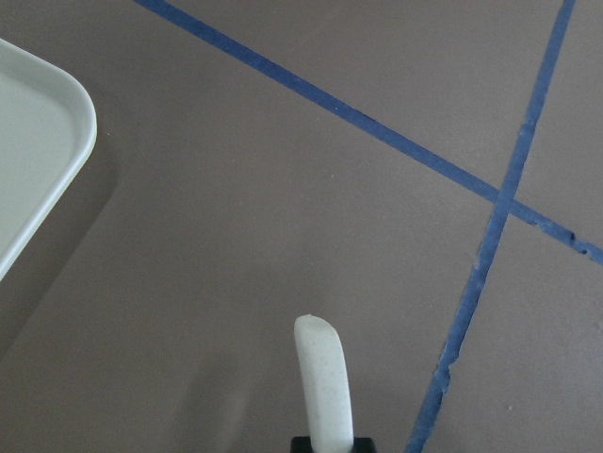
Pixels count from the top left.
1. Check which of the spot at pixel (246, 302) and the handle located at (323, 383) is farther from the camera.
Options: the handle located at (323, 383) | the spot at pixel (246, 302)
the spot at pixel (246, 302)
